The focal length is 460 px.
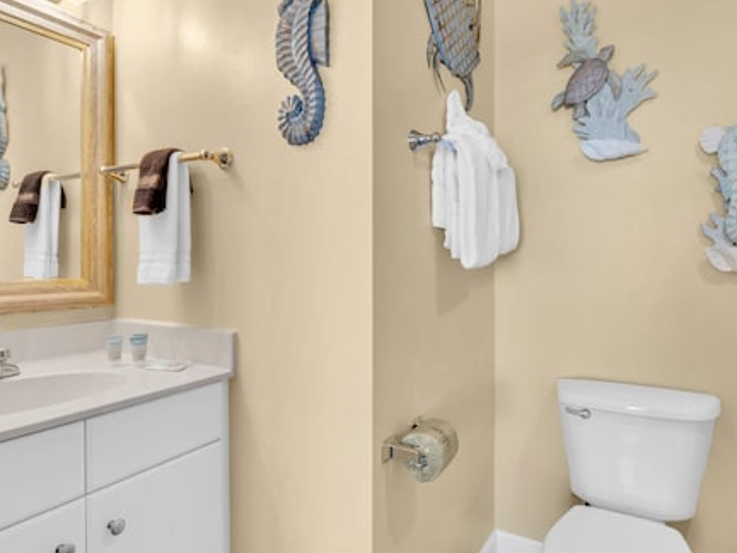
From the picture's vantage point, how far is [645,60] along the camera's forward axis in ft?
4.96

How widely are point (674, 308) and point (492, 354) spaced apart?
67 cm

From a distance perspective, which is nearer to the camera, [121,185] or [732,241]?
[732,241]

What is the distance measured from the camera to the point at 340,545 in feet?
3.85

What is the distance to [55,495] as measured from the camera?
1.00m

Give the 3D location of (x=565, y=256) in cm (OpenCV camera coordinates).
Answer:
(76, -8, 170)

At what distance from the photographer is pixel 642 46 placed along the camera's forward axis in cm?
152

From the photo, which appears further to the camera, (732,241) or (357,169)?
(732,241)

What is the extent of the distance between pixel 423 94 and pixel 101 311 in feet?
4.25

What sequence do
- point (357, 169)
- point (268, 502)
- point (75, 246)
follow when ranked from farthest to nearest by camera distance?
1. point (75, 246)
2. point (268, 502)
3. point (357, 169)

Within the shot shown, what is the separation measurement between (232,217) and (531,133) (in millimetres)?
1159

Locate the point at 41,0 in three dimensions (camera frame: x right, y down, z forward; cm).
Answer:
(-99, -85, 148)

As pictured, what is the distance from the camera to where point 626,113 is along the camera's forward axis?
1.55 meters

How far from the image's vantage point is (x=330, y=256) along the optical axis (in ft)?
3.79

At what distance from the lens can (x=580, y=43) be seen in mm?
1592

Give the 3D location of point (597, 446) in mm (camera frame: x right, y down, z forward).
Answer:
(750, 549, 1463)

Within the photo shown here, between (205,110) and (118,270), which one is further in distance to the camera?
(118,270)

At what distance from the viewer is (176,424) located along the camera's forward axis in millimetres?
1228

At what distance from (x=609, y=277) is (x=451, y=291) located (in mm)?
625

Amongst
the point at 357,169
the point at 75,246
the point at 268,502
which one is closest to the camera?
the point at 357,169

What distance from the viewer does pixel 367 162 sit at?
1088mm

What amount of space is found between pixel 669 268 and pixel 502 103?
882 mm

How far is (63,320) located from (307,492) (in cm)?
99
